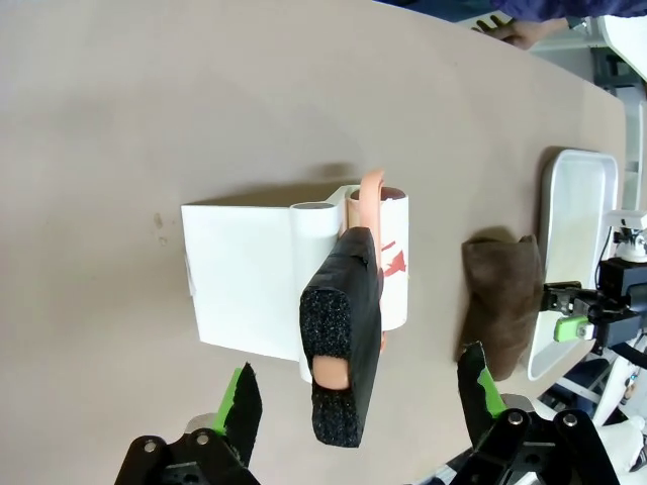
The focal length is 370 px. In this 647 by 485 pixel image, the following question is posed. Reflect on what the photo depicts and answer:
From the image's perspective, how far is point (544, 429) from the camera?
0.265 ft

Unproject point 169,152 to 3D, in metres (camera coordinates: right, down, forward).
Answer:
(-0.102, -0.064, 0.224)

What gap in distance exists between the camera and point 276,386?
305mm

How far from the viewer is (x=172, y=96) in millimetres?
215

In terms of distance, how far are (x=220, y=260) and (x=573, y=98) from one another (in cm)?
55.8

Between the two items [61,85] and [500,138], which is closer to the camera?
[61,85]

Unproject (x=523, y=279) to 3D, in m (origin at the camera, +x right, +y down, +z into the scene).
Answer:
(0.229, 0.036, 0.377)

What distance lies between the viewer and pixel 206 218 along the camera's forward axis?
22.9 cm

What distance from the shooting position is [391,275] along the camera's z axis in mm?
250

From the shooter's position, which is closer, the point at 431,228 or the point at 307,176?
the point at 307,176

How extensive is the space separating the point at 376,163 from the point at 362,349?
0.652ft

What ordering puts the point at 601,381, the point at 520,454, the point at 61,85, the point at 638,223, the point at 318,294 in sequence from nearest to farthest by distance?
the point at 520,454 → the point at 318,294 → the point at 61,85 → the point at 638,223 → the point at 601,381

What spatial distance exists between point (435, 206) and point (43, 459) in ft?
1.436

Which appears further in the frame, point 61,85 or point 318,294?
point 61,85

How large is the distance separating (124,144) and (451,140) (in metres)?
0.286

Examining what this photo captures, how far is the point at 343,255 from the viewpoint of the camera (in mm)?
153

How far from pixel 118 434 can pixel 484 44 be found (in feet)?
1.705

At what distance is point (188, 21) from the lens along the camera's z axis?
20.5 cm

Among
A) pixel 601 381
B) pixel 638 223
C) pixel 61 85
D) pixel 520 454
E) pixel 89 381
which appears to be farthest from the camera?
pixel 601 381

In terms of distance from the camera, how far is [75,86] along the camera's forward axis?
7.16 inches

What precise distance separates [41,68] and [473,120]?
383mm

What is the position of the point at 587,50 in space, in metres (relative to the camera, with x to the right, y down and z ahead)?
(2.095, -1.569, 2.053)

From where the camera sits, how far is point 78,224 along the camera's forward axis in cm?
20.5
